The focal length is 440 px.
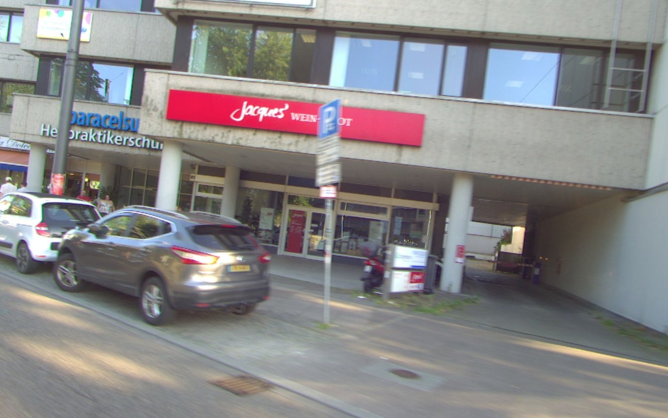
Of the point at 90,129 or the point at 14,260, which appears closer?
the point at 14,260

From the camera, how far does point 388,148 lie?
12.9m

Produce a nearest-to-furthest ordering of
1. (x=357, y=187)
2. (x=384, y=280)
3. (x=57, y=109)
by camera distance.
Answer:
(x=384, y=280) < (x=357, y=187) < (x=57, y=109)

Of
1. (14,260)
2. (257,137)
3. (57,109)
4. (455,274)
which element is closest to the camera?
(14,260)

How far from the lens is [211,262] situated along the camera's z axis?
20.1 feet

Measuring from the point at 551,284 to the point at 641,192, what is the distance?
365 inches

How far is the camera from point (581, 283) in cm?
1538

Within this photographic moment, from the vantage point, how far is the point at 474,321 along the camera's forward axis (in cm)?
886

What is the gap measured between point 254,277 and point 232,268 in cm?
46

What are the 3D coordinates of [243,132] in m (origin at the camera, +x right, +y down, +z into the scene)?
(-2.73, -2.23, 13.71)

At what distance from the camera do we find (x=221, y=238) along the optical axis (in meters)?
7.06

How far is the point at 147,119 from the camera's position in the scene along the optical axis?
14.3 metres

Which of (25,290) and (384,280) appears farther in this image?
(384,280)

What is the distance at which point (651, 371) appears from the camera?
6.18 m

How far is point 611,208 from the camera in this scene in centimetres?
1326

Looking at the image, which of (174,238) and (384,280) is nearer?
(174,238)

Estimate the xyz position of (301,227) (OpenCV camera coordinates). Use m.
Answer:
(-1.43, 0.81, 19.48)

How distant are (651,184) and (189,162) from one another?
1720cm

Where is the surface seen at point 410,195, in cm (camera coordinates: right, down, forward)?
(333, -54, 1871)

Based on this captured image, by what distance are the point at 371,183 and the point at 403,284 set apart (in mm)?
8569

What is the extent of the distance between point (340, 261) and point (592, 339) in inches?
466

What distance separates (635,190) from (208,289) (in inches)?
472

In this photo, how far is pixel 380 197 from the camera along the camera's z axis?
18770 mm
